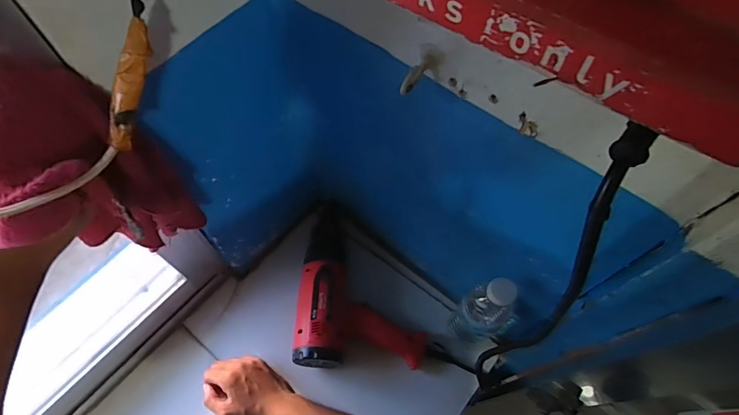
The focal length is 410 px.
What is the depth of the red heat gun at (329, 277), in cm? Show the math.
Edge pixels: (331, 205), (331, 368)
Physical size ~ 26.0 cm
Size in pixels = 368 - 205 = 163 px
Distance from the camera = focal length * physical size / size in pixels = 410 * 26.0 / 163 = 65.4 cm
